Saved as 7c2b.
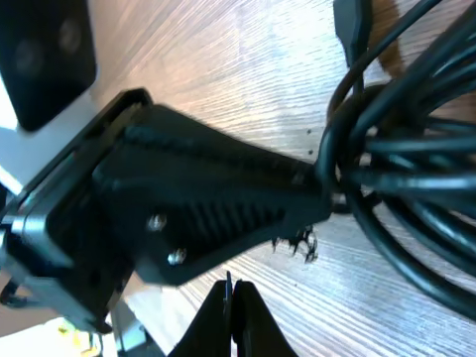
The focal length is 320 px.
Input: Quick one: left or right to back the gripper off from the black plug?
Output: Left.
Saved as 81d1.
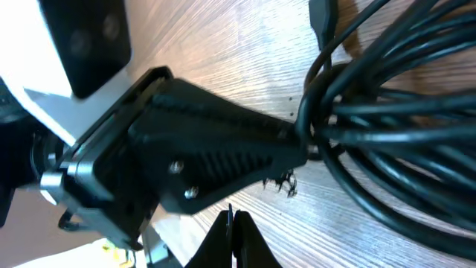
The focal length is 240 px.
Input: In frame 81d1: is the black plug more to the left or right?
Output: Right.
